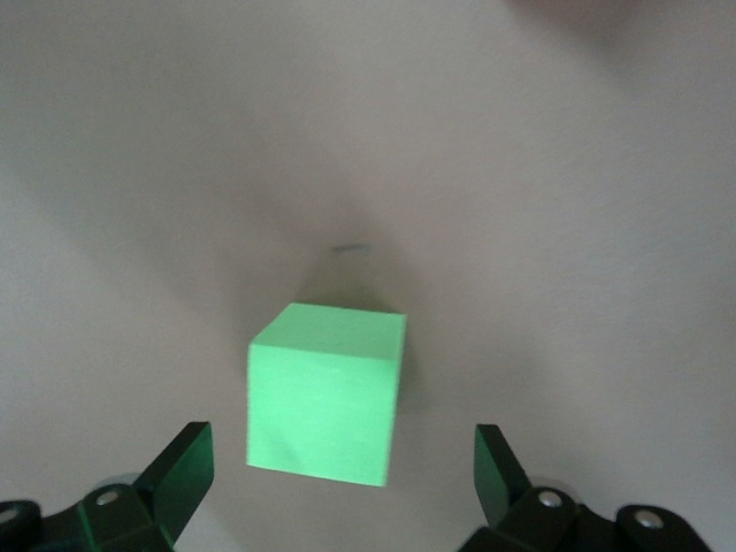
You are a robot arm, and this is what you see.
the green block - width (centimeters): 6
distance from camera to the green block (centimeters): 18
